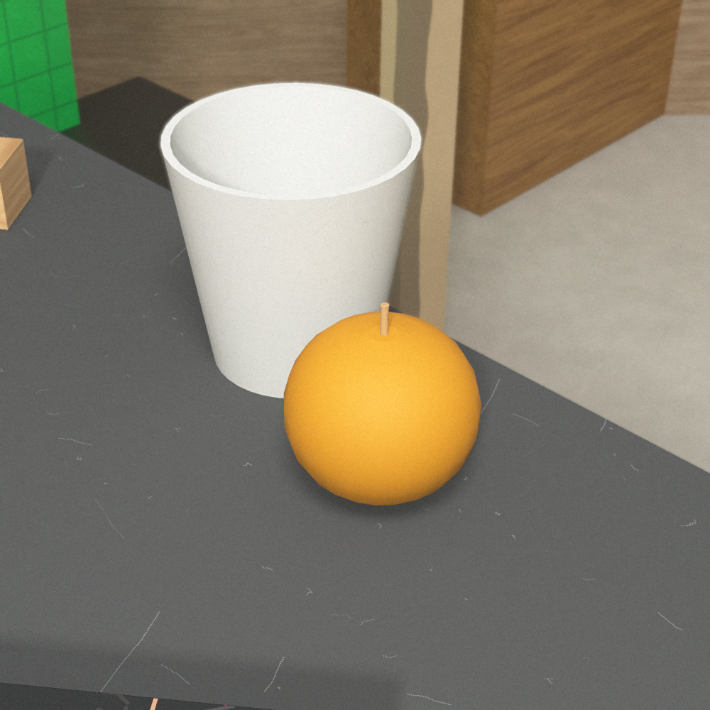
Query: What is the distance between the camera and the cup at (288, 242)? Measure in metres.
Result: Close to 0.414 metres.
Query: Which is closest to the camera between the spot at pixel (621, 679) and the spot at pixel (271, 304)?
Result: Looks like the spot at pixel (621, 679).
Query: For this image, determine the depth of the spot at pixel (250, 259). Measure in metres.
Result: 0.421 metres.
